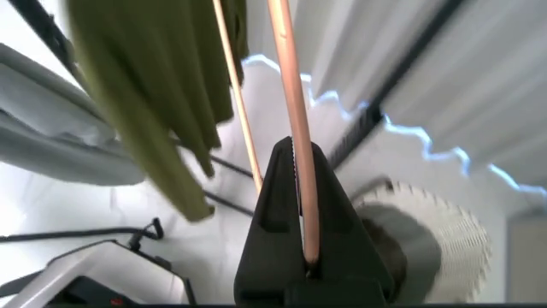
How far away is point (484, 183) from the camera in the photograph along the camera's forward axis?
124.4cm

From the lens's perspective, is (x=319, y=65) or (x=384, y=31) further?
(x=319, y=65)

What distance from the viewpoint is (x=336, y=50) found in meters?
1.035

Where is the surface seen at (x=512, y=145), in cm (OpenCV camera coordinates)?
(92.8, -3.1, 105.2)

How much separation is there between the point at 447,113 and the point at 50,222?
156.7 cm

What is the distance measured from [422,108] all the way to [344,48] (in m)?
0.423

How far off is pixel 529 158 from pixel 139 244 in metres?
1.499

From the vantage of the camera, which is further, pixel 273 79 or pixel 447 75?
pixel 273 79

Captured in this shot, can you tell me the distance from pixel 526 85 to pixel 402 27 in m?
0.424

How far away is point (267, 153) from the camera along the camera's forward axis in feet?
3.882

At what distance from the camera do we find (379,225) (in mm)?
939

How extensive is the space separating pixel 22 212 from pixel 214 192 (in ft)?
2.239

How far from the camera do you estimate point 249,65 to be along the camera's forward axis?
134.8 cm

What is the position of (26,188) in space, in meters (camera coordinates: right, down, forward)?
(-0.912, 0.130, 1.016)

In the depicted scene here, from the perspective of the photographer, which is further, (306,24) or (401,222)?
(306,24)

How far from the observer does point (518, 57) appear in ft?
2.681

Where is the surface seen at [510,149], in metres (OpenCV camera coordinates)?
(0.929, -0.018, 1.062)

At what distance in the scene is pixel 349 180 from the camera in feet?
3.858

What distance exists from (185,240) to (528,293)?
1301mm

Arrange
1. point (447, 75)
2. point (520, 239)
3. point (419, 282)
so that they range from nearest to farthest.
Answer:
point (419, 282)
point (447, 75)
point (520, 239)

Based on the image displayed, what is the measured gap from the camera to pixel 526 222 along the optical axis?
1146mm

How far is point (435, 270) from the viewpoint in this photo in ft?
2.577

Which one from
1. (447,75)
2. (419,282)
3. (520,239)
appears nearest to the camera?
(419,282)
